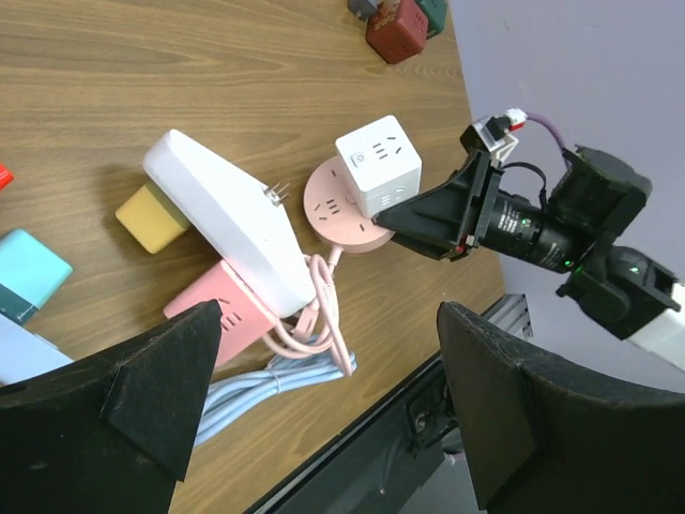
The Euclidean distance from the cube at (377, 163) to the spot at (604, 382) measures 31.0 cm.
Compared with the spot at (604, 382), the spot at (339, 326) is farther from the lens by 39.3 cm.
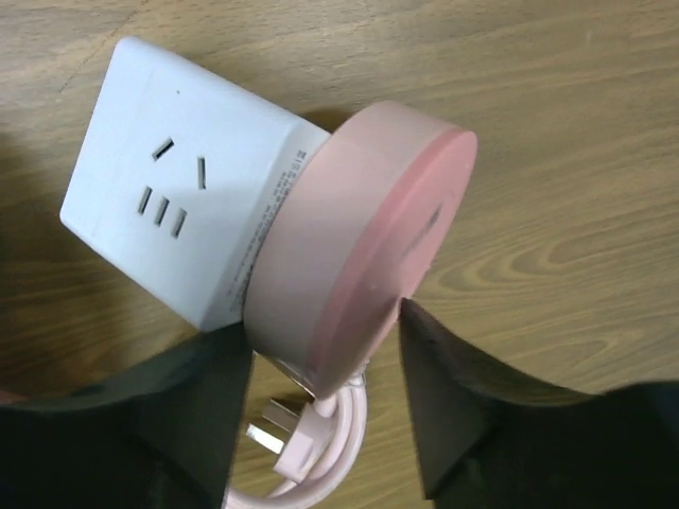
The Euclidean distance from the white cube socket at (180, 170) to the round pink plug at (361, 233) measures 4.7 cm.
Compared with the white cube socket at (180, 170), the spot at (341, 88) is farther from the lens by 6.8 cm.
